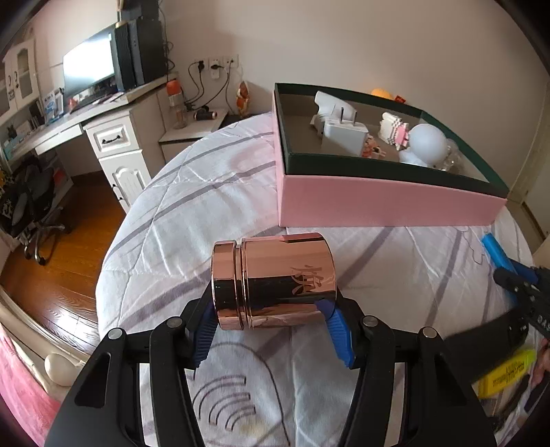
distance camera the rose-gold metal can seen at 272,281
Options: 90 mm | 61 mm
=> 90 mm
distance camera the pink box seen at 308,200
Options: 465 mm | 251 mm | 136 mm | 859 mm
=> 136 mm
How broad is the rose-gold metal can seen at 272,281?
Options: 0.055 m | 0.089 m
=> 0.055 m
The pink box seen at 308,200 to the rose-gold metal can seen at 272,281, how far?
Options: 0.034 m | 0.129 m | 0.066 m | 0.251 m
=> 0.066 m
